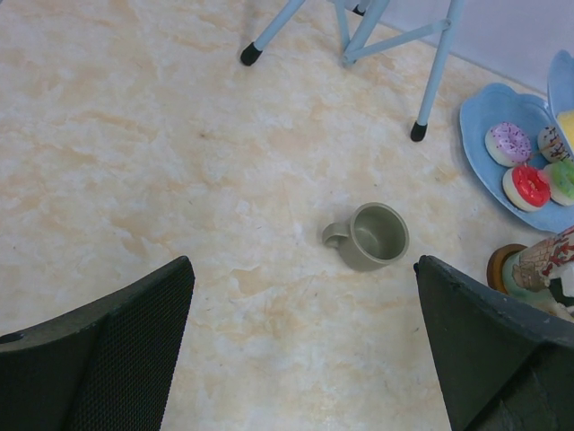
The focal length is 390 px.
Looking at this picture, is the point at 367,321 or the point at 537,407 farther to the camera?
the point at 367,321

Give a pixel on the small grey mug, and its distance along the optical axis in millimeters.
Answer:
(371,235), 435 millimeters

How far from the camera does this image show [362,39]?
19.59 inches

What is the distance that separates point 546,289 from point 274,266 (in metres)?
0.302

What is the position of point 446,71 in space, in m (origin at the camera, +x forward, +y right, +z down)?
(0.616, 0.259, -0.234)

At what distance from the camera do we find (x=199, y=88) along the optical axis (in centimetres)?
45.9

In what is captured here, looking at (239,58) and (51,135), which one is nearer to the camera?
(51,135)

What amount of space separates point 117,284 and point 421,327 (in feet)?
1.027

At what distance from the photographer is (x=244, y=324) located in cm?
36.8

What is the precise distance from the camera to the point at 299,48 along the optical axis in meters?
0.534

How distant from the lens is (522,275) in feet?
1.446

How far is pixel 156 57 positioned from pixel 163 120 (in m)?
0.089

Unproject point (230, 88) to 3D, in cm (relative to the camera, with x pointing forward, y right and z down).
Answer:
(47.2, -6.7, -15.4)

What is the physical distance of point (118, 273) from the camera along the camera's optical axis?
0.354 metres

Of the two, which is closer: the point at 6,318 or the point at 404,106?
the point at 6,318

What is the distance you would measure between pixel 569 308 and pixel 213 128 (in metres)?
0.385

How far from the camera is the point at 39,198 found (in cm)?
35.9

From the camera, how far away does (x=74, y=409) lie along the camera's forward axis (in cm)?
7.5
